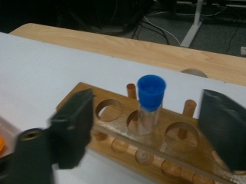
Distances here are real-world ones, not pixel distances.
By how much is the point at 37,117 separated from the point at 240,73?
0.340m

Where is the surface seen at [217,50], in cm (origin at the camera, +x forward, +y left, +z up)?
(124.4, -72.7, 31.5)

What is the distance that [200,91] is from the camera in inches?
9.48

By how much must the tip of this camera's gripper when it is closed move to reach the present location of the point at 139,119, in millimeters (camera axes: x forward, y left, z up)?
(6, 2, -13)

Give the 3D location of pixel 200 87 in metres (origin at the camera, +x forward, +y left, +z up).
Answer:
(0.247, -0.116, 0.008)

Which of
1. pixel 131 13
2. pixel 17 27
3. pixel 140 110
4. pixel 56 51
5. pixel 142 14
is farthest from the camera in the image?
pixel 142 14

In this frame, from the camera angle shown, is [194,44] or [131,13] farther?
[131,13]

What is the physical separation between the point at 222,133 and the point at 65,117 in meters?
0.067

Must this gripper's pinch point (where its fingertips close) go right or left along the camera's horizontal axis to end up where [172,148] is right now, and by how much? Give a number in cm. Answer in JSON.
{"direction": "right", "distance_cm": 1.9}

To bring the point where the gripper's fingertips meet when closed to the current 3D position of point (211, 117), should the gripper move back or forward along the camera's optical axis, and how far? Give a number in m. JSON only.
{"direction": "back", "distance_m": 0.033}

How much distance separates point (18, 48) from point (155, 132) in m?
0.425

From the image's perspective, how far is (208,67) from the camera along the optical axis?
0.980ft

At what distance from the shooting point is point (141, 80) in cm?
9.6

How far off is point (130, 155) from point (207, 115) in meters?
0.118

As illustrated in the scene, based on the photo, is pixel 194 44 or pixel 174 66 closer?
pixel 174 66

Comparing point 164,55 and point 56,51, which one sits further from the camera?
point 56,51

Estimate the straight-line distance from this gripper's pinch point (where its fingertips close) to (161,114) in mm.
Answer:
23

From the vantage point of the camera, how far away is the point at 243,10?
1569 mm

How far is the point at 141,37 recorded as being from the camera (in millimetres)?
1546

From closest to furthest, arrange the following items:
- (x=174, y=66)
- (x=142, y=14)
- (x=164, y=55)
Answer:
1. (x=174, y=66)
2. (x=164, y=55)
3. (x=142, y=14)

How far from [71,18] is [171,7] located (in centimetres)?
89.1

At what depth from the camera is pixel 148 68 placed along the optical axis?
0.291 metres

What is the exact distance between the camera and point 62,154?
7.0 centimetres

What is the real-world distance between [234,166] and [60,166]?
7.2 cm

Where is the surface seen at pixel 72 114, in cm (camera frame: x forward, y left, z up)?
(7.0, 2.1, -0.9)

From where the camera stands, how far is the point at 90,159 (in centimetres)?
20.0

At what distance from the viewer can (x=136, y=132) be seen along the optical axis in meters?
0.125
